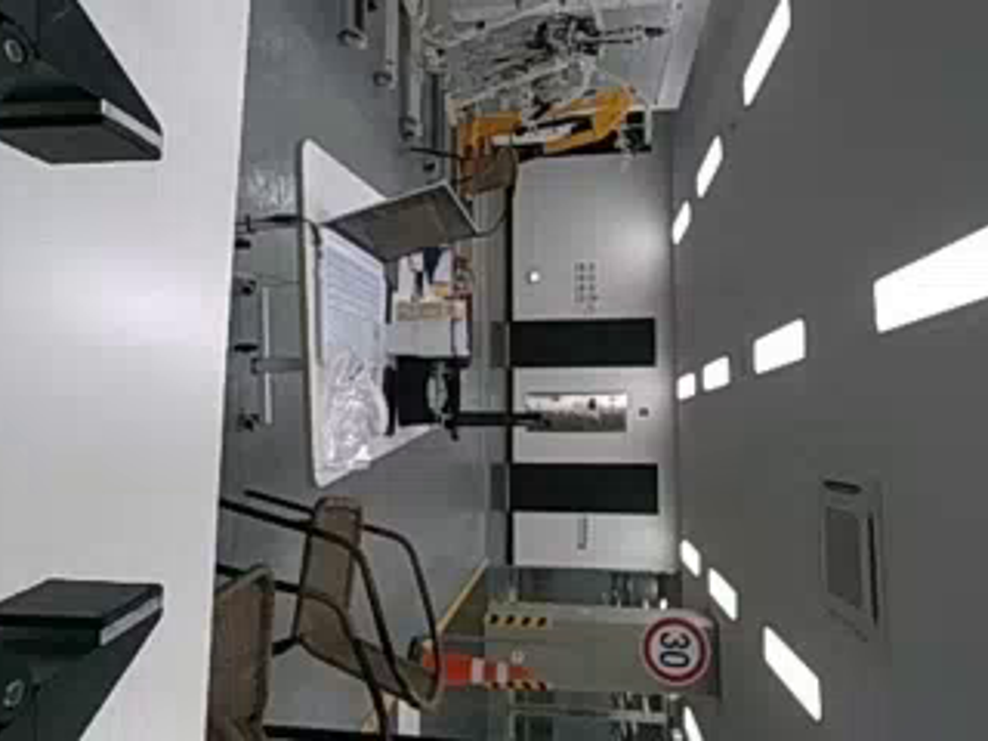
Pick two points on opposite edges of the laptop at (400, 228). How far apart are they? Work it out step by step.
Real span ~ 21.9 cm
Opposite edges: (357, 243), (465, 207)
Span in the image = sqrt((465 - 357)**2 + (243 - 207)**2) = 114 px
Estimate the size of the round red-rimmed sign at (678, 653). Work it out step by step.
Real span ~ 44.3 cm
Opposite edges: (643, 653), (711, 653)
Span in the image = 711 - 643 = 68 px
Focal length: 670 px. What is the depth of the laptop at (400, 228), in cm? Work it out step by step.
Depth = focal length * real span / span in the image = 670 * 21.9 / 114 = 128.7 cm
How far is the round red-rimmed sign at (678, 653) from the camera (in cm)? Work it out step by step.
Depth = focal length * real span / span in the image = 670 * 44.3 / 68 = 436.5 cm
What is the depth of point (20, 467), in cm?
41.3
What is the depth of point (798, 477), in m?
4.692
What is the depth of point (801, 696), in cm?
460.5
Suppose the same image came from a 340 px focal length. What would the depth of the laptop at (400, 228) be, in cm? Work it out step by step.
Depth = focal length * real span / span in the image = 340 * 21.9 / 114 = 65.3 cm
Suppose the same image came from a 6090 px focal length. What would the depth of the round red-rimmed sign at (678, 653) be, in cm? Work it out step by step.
Depth = focal length * real span / span in the image = 6090 * 44.3 / 68 = 3967.5 cm
